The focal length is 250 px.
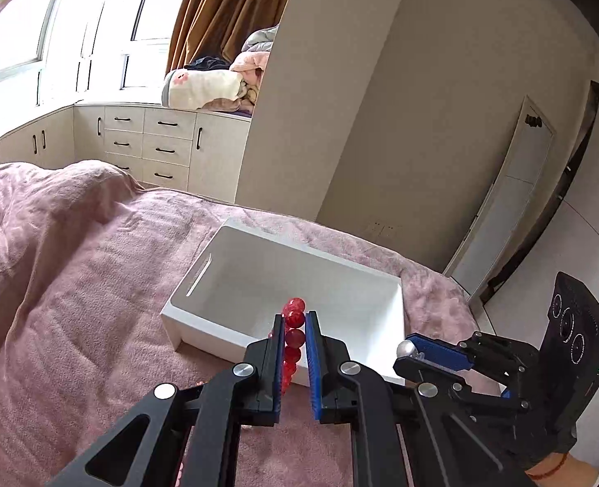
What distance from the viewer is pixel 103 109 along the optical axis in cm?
110.1

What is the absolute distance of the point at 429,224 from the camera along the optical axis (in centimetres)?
123.7

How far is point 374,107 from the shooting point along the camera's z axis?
915 mm

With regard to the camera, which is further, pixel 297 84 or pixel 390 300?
pixel 297 84

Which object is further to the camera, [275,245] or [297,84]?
[297,84]

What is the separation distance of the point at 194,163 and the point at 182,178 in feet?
0.467

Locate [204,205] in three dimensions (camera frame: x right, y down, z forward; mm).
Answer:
(-220, -91, 555)

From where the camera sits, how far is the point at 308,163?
39.63 inches

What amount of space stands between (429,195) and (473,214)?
331 millimetres

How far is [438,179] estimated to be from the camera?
3.542 ft

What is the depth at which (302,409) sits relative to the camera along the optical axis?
28.3cm

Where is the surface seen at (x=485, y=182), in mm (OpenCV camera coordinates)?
(990, -337, 1046)

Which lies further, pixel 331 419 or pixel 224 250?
pixel 224 250

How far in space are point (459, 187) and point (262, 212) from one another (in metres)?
1.059

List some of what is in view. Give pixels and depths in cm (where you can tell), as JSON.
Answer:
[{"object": "white box", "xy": [271, 271], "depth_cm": 40.3}, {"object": "red bead bracelet", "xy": [293, 345]}]

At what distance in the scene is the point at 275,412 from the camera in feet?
0.205

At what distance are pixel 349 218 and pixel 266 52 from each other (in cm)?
98.0

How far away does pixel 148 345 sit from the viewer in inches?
11.17
